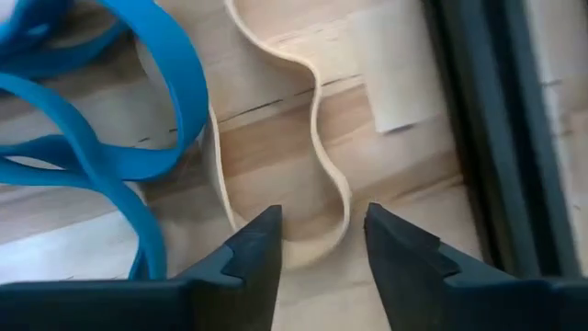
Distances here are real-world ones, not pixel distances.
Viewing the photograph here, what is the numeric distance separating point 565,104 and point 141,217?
15.2cm

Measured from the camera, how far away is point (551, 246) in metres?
0.102

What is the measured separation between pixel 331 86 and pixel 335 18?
0.079ft

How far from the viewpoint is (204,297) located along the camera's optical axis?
0.037 meters

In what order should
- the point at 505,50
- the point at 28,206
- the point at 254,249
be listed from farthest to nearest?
1. the point at 28,206
2. the point at 505,50
3. the point at 254,249

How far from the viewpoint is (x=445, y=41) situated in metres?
0.103

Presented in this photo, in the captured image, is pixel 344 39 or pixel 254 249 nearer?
pixel 254 249

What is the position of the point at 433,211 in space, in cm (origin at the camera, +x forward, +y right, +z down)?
(11.6, 5.2, 1.8)

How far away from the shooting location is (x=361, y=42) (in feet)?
0.355

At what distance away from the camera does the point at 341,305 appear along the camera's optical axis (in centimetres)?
12.1

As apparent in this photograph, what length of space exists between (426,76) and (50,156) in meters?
0.135

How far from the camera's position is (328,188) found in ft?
0.378

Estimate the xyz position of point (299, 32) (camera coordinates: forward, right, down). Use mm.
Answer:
(108, 0, -48)

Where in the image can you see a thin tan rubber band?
(316, 138)

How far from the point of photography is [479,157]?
0.104m

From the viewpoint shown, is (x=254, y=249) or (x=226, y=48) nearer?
(x=254, y=249)

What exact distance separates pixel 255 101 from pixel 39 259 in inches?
4.30

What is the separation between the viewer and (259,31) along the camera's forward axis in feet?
0.355
